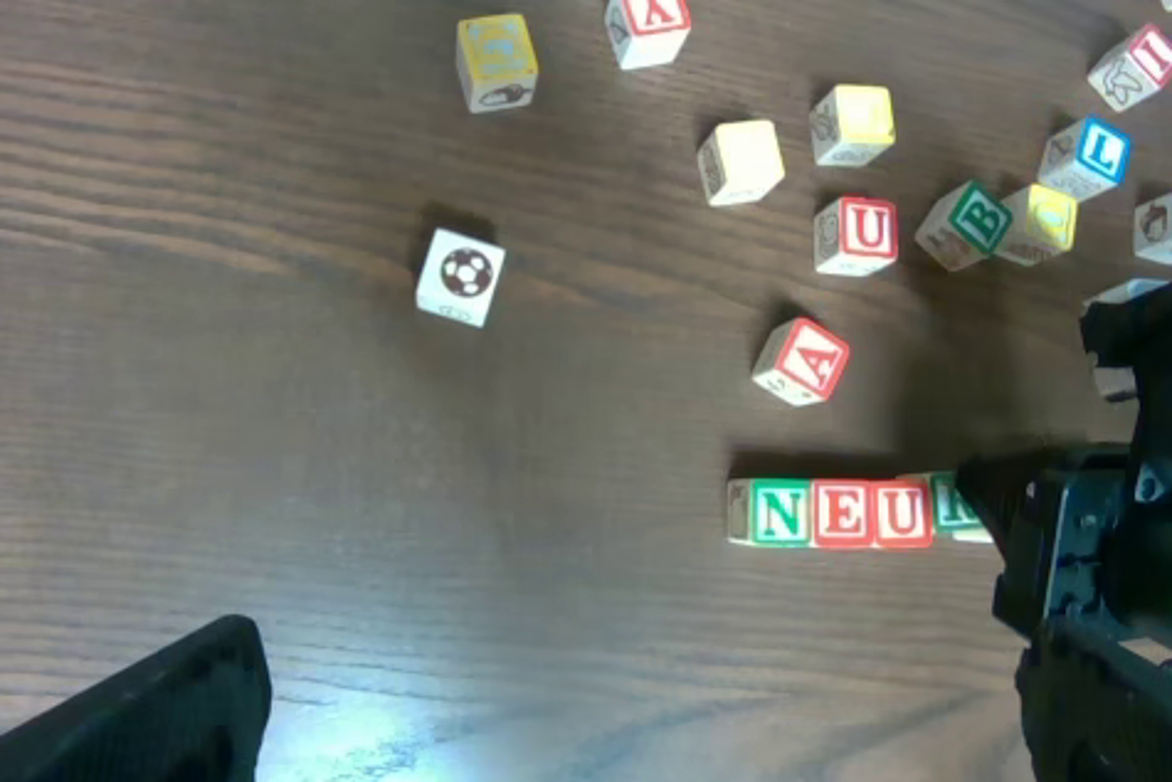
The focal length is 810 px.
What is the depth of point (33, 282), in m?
0.325
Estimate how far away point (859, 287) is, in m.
0.418
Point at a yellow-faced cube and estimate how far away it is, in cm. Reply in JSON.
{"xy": [738, 156], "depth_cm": 37.7}
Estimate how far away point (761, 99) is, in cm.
42.1
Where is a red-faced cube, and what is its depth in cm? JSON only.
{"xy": [854, 228], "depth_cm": 38.8}
